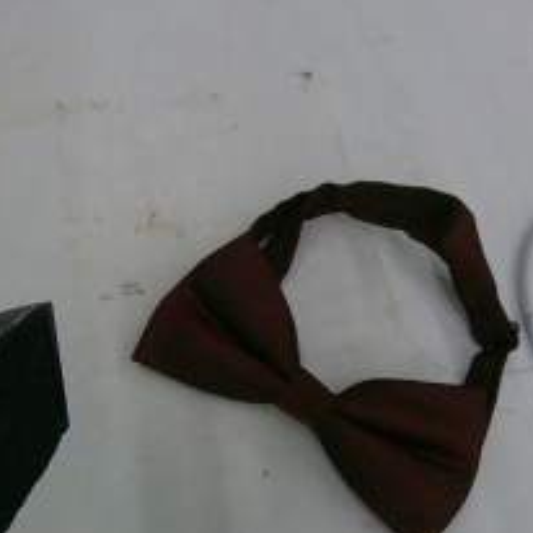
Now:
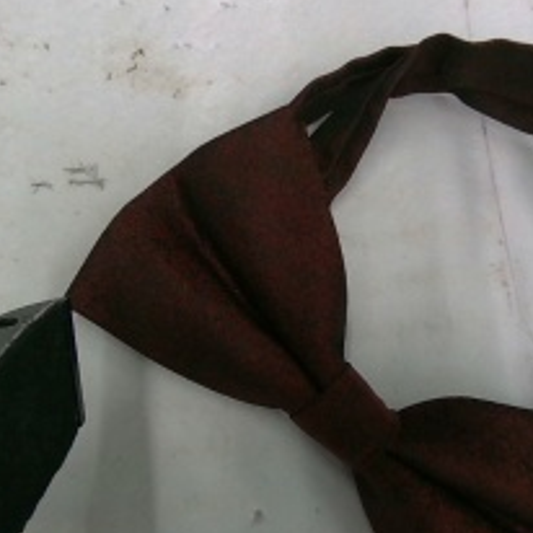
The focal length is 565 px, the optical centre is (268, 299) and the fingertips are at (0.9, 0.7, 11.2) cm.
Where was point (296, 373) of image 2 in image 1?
[272, 374]
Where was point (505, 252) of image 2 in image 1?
[391, 299]
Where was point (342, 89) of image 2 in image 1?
[277, 219]
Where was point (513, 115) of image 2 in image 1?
[381, 219]
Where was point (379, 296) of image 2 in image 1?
[317, 334]
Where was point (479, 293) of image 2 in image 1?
[379, 325]
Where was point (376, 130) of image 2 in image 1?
[299, 240]
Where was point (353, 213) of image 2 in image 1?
[294, 289]
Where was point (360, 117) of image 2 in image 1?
[289, 234]
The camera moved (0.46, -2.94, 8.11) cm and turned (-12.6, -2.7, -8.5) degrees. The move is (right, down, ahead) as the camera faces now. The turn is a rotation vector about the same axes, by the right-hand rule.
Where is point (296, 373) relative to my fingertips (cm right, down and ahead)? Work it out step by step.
Same point in image 1: (272, 374)
Lens distortion: small
Without the rotation = (272, 374) rotated by (12.6, 2.7, 8.5) degrees = (297, 251)
Disparity in y = 251 - 373 = -122 px
Pixels from centre = 251 - 299 = -48 px
Depth = (focal length · move down - pixels from centre · move ahead) / disparity = (565 · (-2.94) - (-48) · 8.11) / (-122) = (-1661.1 - (-389.28)) / (-122) = -1271.82 / (-122) = 10.4 cm
Right of the camera = (x - centre x) · depth / focal length = (296 - 268) · 10.4 / 565 = 0.5 cm
Down from the camera = (y - centre y) · depth / focal length = (373 - 299) · 10.4 / 565 = 1.4 cm
Offset = (right, down, depth) - fingertips = (0.5, 1.4, 10.4) - (0.9, 0.7, 11.2) = (-0.4, 0.7, -0.8) cm
Between the fingers? yes
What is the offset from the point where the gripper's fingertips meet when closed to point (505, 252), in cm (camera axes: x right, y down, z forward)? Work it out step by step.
Same point in image 1: (391, 299)
Lens distortion: small
Without the rotation = (391, 299) rotated by (12.6, 2.7, 8.5) degrees = (430, 194)
Disparity in x = 430 - 505 = -75 px
Pixels from centre = 430 - 268 = 162 px
Depth = (focal length · move right - pixels from centre · move ahead) / disparity = (565 · 0.46 - 162 · 8.11) / (-75) = (259.9 - 1313.82) / (-75) = -1053.92 / (-75) = 14.1 cm
Right of the camera = (x - centre x) · depth / focal length = (505 - 268) · 14.1 / 565 = 5.9 cm
Down from the camera = (y - centre y) · depth / focal length = (252 - 299) · 14.1 / 565 = -1.2 cm
Offset = (right, down, depth) - fingertips = (5.9, -1.2, 14.1) - (0.9, 0.7, 11.2) = (5.0, -1.9, 2.9) cm
Between the fingers? no
